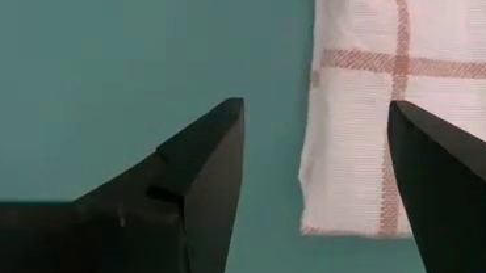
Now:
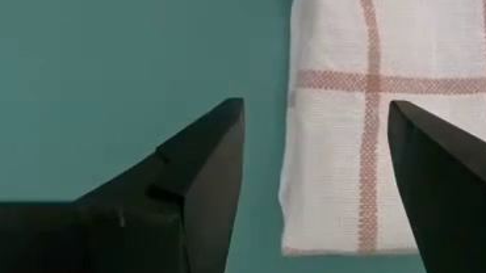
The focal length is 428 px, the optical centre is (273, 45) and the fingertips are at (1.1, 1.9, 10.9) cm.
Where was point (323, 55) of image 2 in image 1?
[351, 34]
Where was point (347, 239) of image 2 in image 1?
[368, 220]
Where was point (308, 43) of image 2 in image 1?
[335, 21]
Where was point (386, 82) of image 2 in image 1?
[414, 63]
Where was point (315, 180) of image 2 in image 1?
[338, 160]
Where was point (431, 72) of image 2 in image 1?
[460, 55]
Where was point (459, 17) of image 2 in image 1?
out of view
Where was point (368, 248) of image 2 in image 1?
[389, 231]
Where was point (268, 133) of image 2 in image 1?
[291, 112]
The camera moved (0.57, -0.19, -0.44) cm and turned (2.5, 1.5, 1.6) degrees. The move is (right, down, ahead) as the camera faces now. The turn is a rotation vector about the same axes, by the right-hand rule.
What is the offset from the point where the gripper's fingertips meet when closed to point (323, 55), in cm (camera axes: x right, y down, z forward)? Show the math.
Same point in image 1: (351, 34)
Lens distortion: small
With the camera's turn undone = (351, 34) rotated by (-2.5, -1.5, -1.6) degrees = (339, 51)
Shift in x = 339 - 323 = 16 px
Pixels from centre = 339 - 273 = 66 px
Depth = (focal length * move right - pixels from centre * move ahead) / shift = (428 * 0.57 - 66 * (-0.44)) / 16 = (243.96 - (-29.04)) / 16 = 273 / 16 = 17.1 cm
Right of the camera = (x - centre x) * depth / focal length = (323 - 273) * 17.1 / 428 = 2.0 cm
Down from the camera = (y - centre y) * depth / focal length = (55 - 45) * 17.1 / 428 = 0.4 cm
From the fingertips = (right, down, depth) - fingertips = (2.0, 0.4, 17.1) - (1.1, 1.9, 10.9) = (0.9, -1.5, 6.2) cm
Between the fingers? no
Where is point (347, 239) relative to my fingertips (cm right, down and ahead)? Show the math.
Same point in image 1: (368, 220)
Lens distortion: small
With the camera's turn undone = (368, 220) rotated by (-2.5, -1.5, -1.6) degrees = (363, 239)
Shift in x = 363 - 347 = 16 px
Pixels from centre = 363 - 273 = 90 px
Depth = (focal length * move right - pixels from centre * move ahead) / shift = (428 * 0.57 - 90 * (-0.44)) / 16 = (243.96 - (-39.6)) / 16 = 283.56 / 16 = 17.7 cm
Right of the camera = (x - centre x) * depth / focal length = (347 - 273) * 17.7 / 428 = 3.1 cm
Down from the camera = (y - centre y) * depth / focal length = (239 - 45) * 17.7 / 428 = 8.0 cm
From the fingertips = (right, down, depth) - fingertips = (3.1, 8.0, 17.7) - (1.1, 1.9, 10.9) = (2.0, 6.1, 6.8) cm
Between the fingers? no
